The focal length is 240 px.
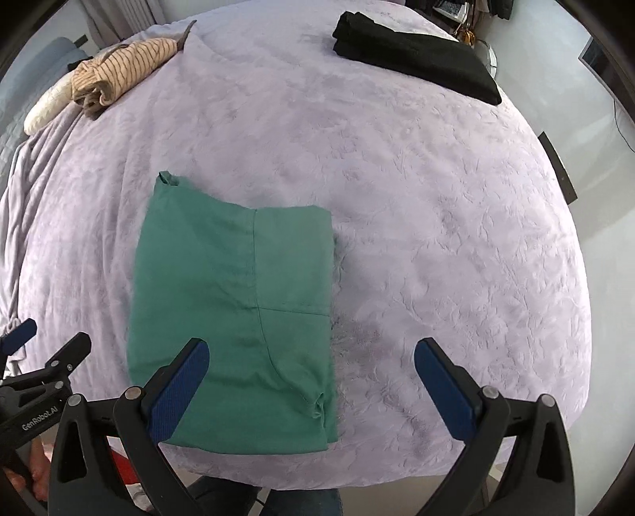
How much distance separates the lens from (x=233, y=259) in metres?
0.268

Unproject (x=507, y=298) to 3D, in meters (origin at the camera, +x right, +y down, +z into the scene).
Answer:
(0.289, 0.040, 0.276)

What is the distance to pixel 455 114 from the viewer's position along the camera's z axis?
0.362m

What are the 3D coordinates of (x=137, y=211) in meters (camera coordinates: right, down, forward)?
(-0.306, -0.104, 0.342)

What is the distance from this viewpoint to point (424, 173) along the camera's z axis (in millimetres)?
340

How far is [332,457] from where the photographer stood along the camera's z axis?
0.786 ft

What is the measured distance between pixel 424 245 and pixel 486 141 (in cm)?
29.8

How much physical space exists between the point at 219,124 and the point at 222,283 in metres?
0.325

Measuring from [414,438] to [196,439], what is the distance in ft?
0.898

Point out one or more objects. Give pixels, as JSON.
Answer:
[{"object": "folded black garment", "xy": [413, 55]}]

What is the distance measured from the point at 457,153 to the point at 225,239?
407 mm

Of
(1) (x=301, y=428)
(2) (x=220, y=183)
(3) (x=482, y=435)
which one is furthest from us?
(2) (x=220, y=183)

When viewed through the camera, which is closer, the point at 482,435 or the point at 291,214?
the point at 482,435

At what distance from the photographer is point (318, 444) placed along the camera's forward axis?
0.219 meters

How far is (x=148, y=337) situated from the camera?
0.240 metres

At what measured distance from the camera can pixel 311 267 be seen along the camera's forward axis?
26.4cm

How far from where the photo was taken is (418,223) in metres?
0.319

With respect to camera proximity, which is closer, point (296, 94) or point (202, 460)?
point (202, 460)
